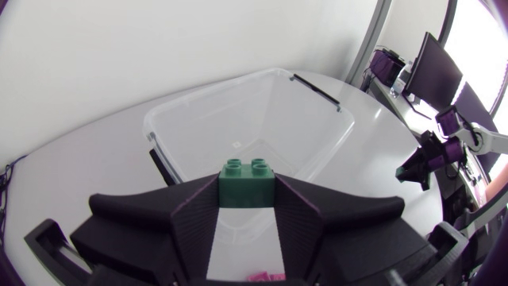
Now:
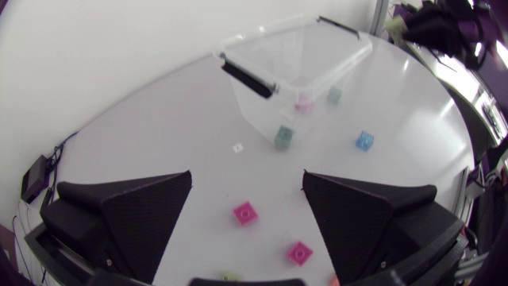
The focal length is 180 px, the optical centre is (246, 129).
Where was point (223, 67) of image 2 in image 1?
[150, 152]
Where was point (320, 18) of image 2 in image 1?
[294, 76]
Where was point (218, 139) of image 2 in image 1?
hidden
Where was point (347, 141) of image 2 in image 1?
hidden
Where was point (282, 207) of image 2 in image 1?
out of view
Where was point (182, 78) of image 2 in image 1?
[128, 120]
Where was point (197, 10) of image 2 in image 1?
[154, 41]
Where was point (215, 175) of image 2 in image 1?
hidden
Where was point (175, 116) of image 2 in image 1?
[113, 172]
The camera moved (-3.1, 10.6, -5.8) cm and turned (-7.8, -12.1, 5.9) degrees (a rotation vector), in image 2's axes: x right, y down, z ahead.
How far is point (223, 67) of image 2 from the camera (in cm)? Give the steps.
In image 1: (150, 152)
Lens distortion: too large to triangulate
Depth by eye: about 26.7 cm
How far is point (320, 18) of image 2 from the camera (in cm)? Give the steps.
In image 1: (294, 76)
Lens distortion: too large to triangulate
Depth by eye: about 34.6 cm
